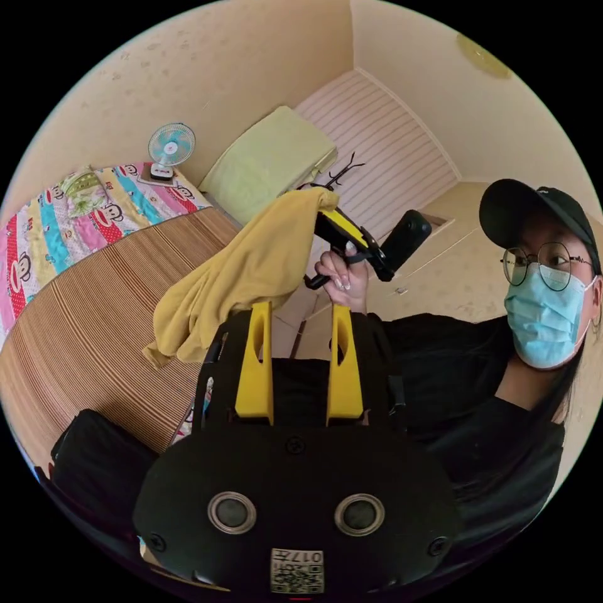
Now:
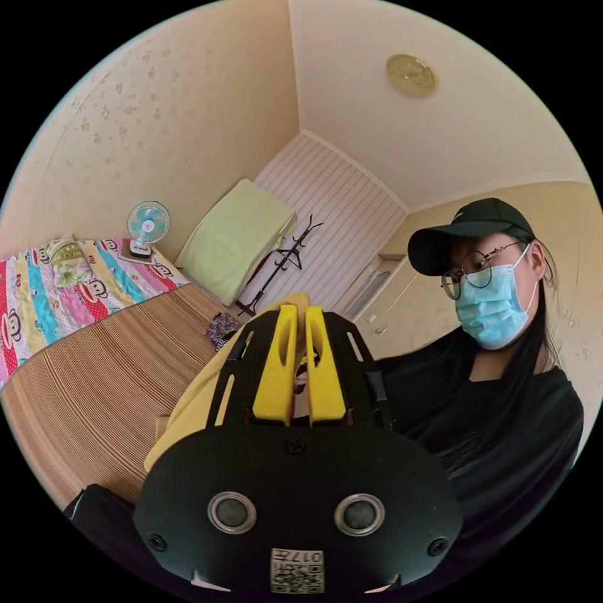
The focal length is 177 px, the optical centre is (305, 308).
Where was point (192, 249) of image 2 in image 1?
[218, 173]
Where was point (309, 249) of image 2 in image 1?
[345, 188]
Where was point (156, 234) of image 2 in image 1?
[179, 156]
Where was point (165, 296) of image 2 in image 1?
[184, 218]
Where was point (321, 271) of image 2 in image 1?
[353, 214]
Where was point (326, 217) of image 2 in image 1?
[369, 158]
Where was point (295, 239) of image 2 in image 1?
[331, 175]
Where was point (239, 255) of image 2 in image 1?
[268, 183]
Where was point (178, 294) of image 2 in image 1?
[197, 217]
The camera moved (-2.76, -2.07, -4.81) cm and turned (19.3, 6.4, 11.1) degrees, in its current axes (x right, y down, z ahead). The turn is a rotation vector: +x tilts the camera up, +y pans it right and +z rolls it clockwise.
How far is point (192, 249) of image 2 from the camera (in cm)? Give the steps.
Match in image 1: (218, 173)
Lens distortion: too large to triangulate
Depth ≈ 218.0 cm
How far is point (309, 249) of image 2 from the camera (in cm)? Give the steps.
Match in image 1: (345, 188)
Lens distortion: too large to triangulate
Depth ≈ 296.8 cm
